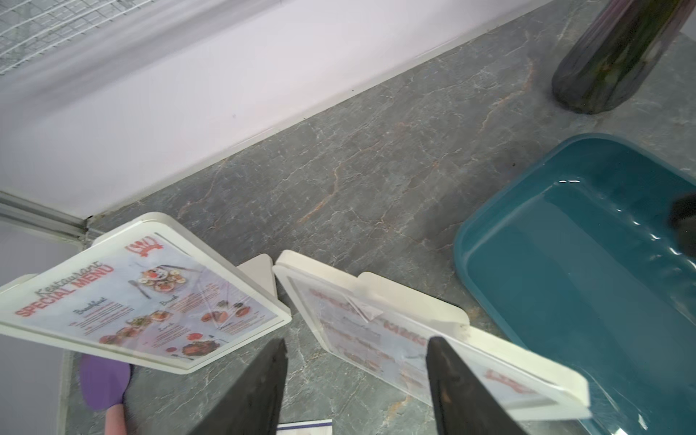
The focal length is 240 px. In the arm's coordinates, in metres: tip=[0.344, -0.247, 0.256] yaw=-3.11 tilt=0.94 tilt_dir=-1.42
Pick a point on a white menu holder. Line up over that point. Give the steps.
White menu holder: pixel (373, 320)
Spot straight below the gripper: (374, 348)
Error right in the image: about 0.004 m
Error up in the image: about 0.014 m
Image right, in the arm's axes = (cos(yaw), sin(yaw)) = (cos(-3.11), sin(-3.11)) = (-1.000, -0.032)
Image up, in the arm's axes = (-sin(yaw), cos(yaw)) = (0.032, -1.000)
Move = error right * image right + error up * image up = 0.004 * (-1.000, -0.032) + 0.014 * (0.032, -1.000) = (-0.004, -0.014) m
Goal = tip + move = (0.344, -0.247) + (-0.004, -0.014) = (0.340, -0.261) m
Distance to move = sqrt((-0.004)^2 + (-0.014)^2) = 0.015 m
Lined up before the move (within 0.02 m)? 0.015 < 0.02, so yes
